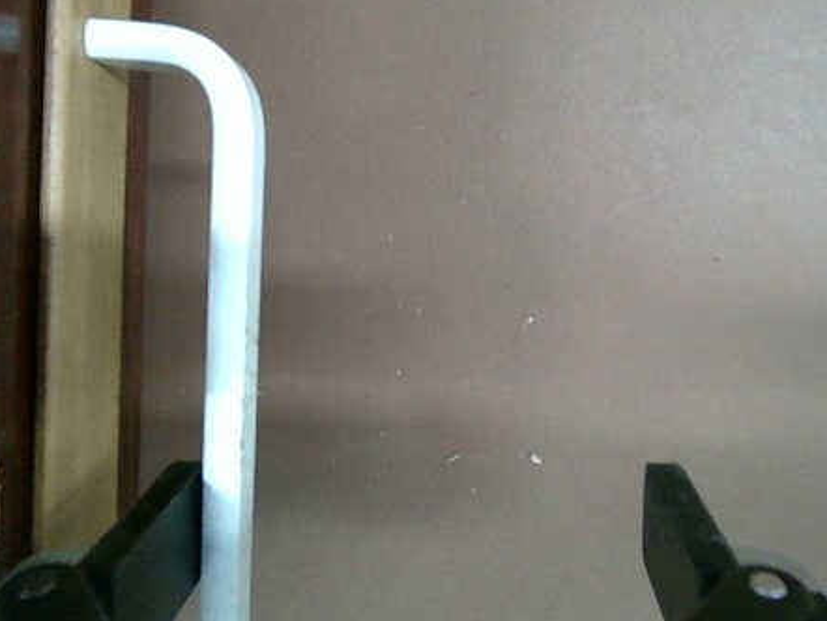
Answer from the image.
sideways + vertical offset from gripper axis to the handle bar at (232, 332)
=> left: 34 mm / up: 46 mm
From where this photo was taken, how far away is the handle bar at (232, 332)?
=> ~133 mm
